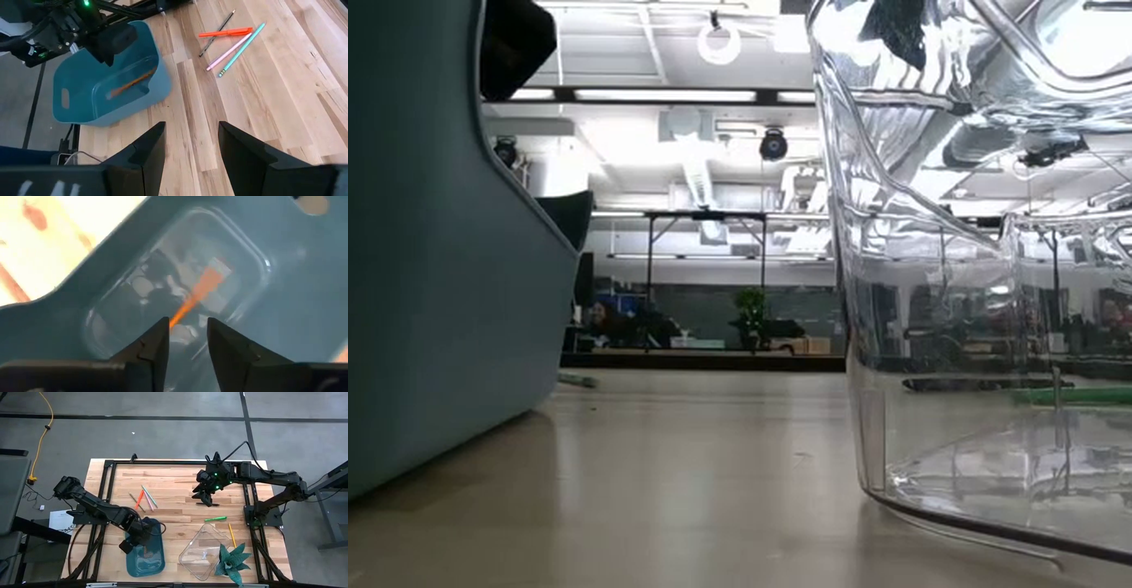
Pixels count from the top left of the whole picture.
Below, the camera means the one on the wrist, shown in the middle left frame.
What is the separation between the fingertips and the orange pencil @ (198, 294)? 0.127 metres
